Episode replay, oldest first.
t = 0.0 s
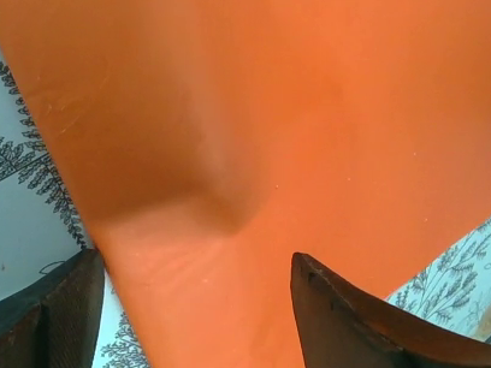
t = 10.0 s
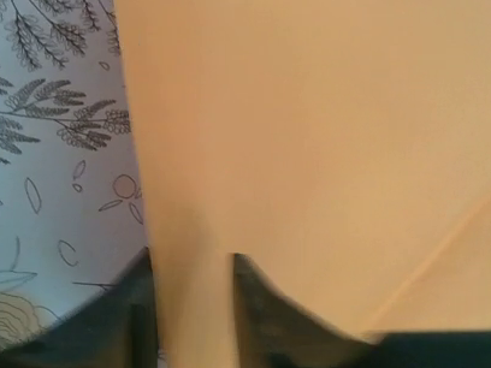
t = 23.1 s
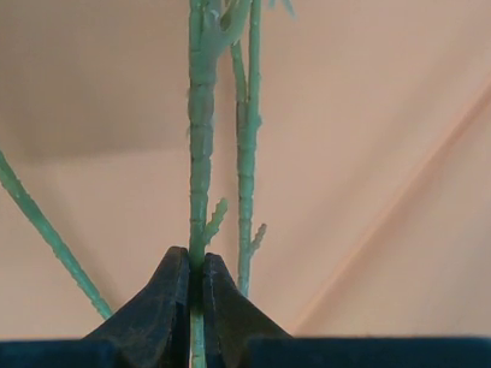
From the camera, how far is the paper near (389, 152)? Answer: Roughly 24.2 centimetres.
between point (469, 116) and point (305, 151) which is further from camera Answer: Point (469, 116).
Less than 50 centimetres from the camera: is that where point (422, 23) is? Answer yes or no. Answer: Yes.
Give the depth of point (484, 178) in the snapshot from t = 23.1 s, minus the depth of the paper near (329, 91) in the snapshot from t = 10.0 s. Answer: 4.1 centimetres.
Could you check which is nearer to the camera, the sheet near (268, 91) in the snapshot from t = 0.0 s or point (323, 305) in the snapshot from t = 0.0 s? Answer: Point (323, 305) in the snapshot from t = 0.0 s.
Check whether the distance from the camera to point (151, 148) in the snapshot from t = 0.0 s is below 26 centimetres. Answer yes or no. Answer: Yes.
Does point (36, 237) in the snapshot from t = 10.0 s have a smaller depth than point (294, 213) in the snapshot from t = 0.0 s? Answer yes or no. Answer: Yes.
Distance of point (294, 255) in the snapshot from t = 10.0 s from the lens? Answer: Roughly 22.3 centimetres.
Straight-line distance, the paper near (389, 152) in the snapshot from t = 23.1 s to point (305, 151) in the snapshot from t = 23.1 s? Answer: Roughly 5.2 centimetres.
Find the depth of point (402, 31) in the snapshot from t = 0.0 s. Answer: Roughly 19.8 centimetres.
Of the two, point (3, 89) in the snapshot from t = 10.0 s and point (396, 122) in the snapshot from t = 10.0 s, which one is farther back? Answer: Point (396, 122) in the snapshot from t = 10.0 s.
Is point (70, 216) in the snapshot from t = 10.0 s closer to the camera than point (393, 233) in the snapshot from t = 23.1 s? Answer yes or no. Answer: Yes.
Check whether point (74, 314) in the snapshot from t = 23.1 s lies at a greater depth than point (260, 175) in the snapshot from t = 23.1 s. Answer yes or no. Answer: No.
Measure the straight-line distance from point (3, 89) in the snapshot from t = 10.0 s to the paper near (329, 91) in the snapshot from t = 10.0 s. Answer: Roughly 15.1 centimetres.
